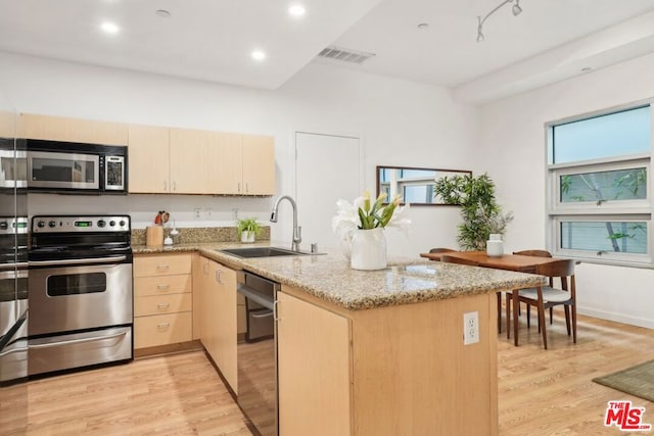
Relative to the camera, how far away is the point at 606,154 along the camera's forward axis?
175 inches

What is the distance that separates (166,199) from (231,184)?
0.67 metres

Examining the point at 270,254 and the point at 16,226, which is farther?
the point at 270,254

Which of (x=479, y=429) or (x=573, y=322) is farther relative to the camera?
(x=573, y=322)

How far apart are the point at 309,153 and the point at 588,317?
367 centimetres

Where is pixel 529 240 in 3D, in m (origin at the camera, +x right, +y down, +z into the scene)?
(2.63, 0.29, 5.18)

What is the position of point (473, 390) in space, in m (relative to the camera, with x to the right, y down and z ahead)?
(0.54, 0.64, 1.47)

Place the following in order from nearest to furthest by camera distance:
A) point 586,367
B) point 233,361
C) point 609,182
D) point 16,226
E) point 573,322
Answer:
point 16,226 < point 233,361 < point 586,367 < point 573,322 < point 609,182

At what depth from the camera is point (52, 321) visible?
9.67 ft

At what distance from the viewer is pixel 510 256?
3.99 meters

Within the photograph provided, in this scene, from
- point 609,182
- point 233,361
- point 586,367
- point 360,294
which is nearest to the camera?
point 360,294

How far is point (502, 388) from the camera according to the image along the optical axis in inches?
104

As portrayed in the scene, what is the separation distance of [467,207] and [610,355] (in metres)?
2.54

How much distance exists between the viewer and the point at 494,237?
160 inches

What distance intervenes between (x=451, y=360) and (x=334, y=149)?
11.8ft

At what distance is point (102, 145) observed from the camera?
332 cm

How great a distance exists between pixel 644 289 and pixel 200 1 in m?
4.81

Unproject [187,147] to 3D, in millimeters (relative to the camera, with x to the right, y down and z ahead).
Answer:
(-1294, -654, 3705)

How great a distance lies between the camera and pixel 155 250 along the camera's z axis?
331cm

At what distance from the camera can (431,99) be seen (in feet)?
17.9

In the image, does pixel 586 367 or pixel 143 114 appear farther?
pixel 143 114

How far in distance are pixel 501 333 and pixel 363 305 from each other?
320 cm

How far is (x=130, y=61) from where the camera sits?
11.7 ft
